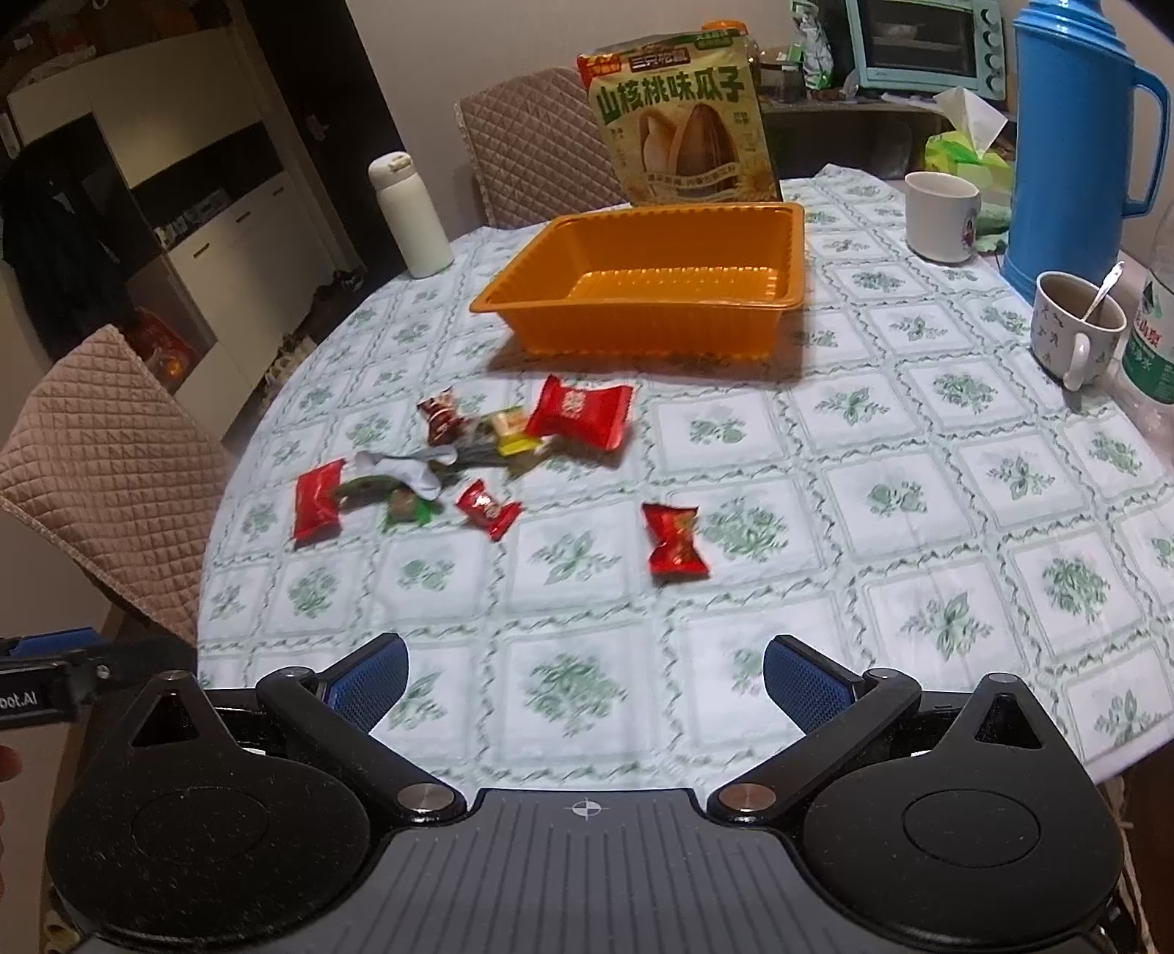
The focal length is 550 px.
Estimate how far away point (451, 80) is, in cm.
111.5
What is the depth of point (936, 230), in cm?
42.8
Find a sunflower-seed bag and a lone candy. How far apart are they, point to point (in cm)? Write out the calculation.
Sunflower-seed bag: at (687, 122), depth ≈ 49.1 cm
Lone candy: at (673, 540), depth ≈ 30.7 cm
Difference across the image ≈ 44.9 cm
Depth difference = 49.1 - 30.7 = 18.4 cm
Total distance = √(difference across the image² + depth difference²) = √(44.9² + 18.4²) = 48.5 cm
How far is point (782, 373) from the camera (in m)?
0.397
